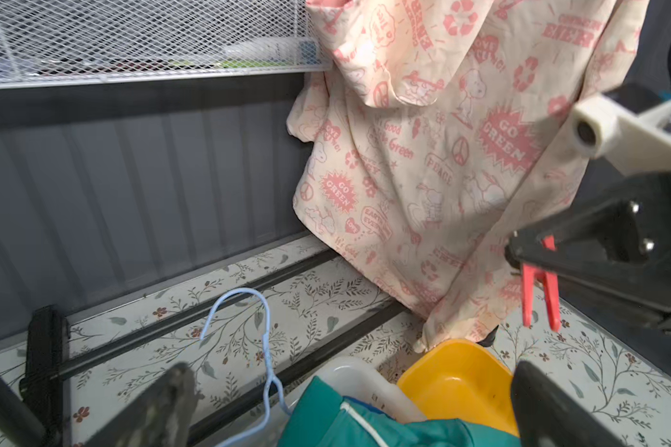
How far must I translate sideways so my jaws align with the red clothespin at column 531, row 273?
Measured left/right from the fingertips, the red clothespin at column 531, row 273 sits 106 mm to the right.
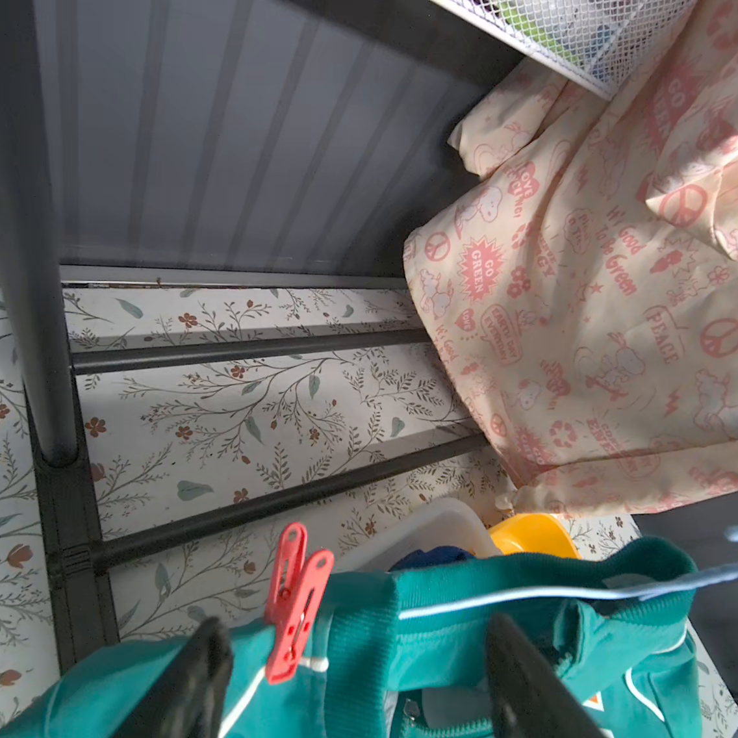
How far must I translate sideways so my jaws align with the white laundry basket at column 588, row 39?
Measured left/right from the fingertips, the white laundry basket at column 588, row 39 sits 180 mm to the right.
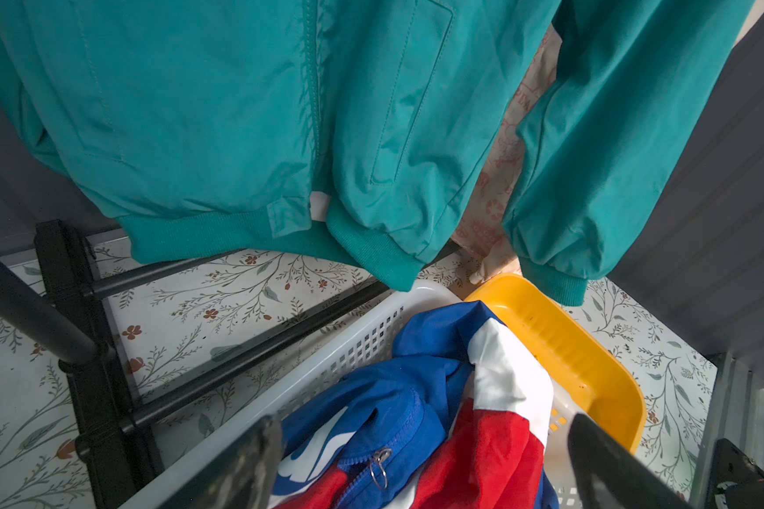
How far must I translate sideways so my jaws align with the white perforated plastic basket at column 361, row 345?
Measured left/right from the fingertips, the white perforated plastic basket at column 361, row 345 sits 61 mm to the left.
